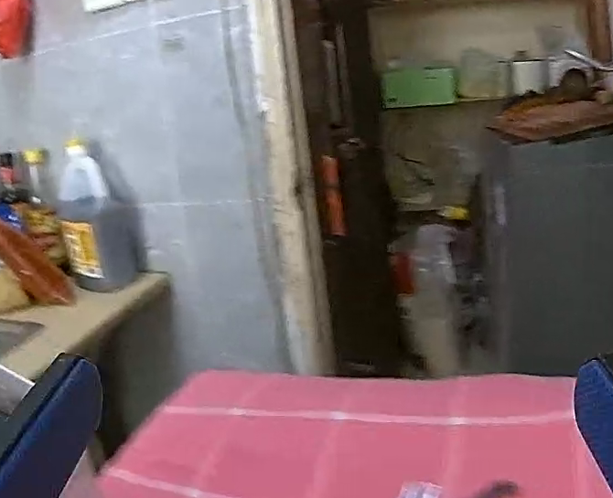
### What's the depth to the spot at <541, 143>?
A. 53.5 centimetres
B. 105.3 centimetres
B

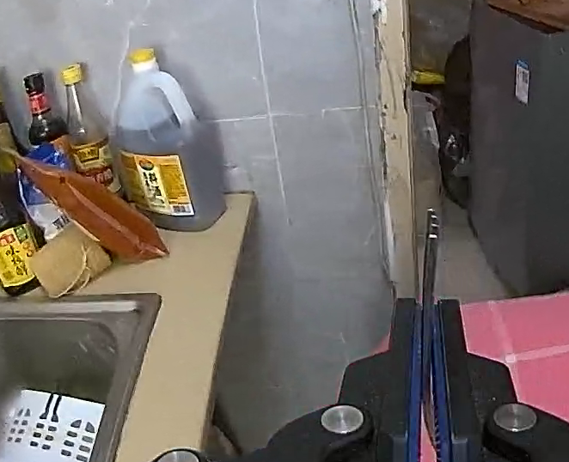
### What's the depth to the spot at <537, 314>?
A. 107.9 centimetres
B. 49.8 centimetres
B

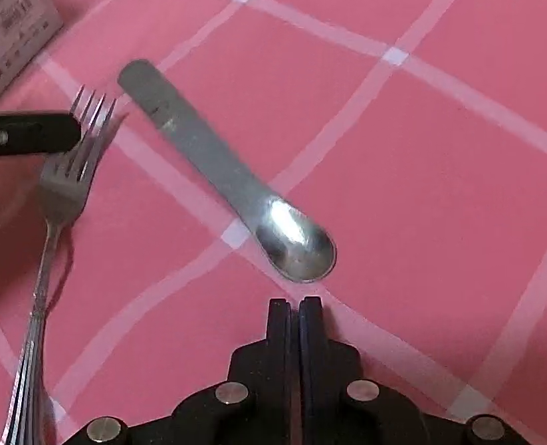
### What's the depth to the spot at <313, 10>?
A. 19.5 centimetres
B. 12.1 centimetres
A

